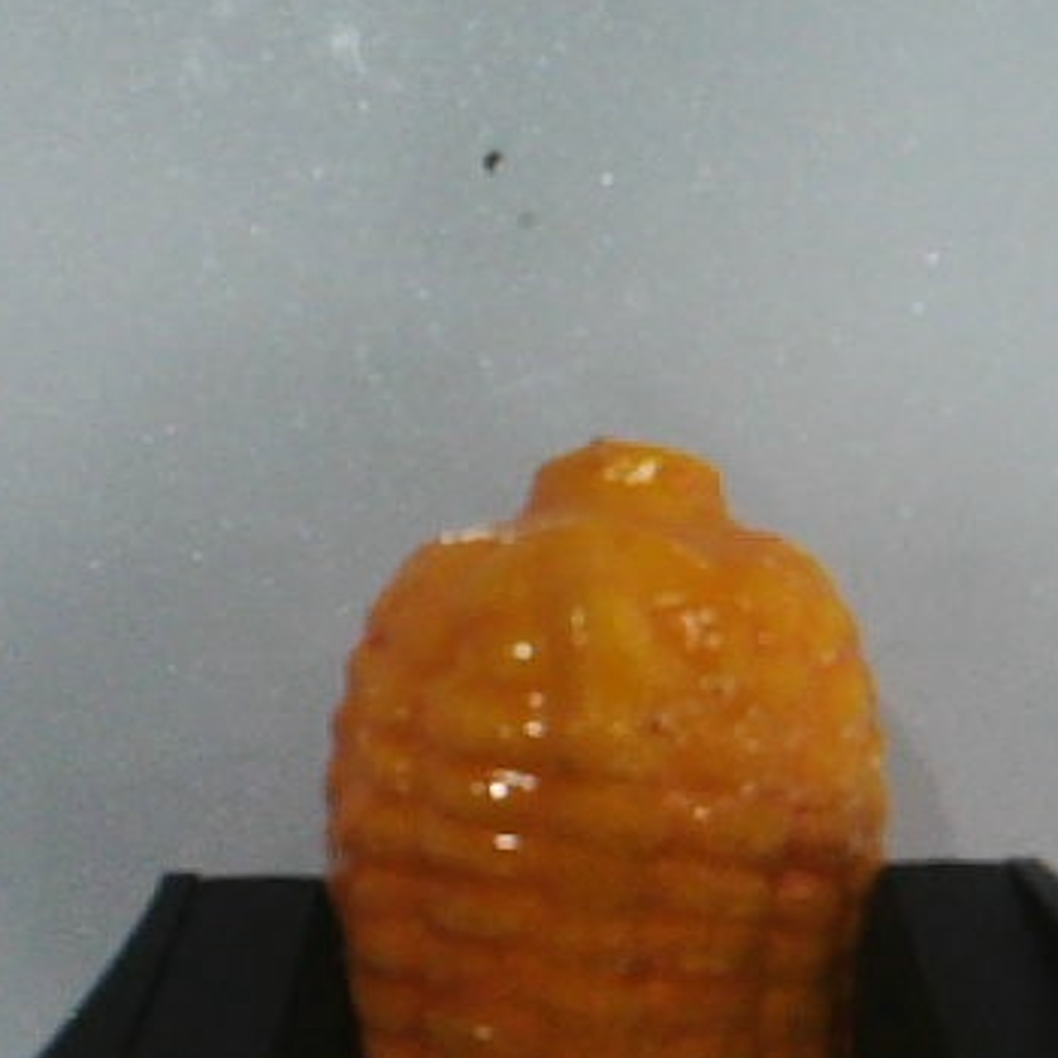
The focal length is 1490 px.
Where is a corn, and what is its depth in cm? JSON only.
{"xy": [606, 781], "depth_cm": 10.1}
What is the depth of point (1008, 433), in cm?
14.9
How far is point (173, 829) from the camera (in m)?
0.157
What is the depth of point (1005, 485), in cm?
14.9
